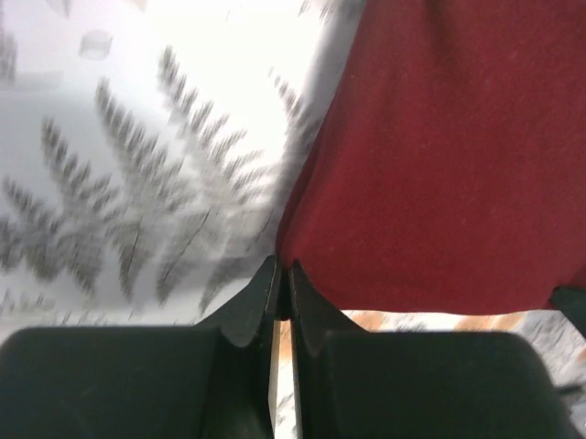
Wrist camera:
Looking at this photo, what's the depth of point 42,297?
roughly 0.121 m

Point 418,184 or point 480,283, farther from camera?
point 480,283

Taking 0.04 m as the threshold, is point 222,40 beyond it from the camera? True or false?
true

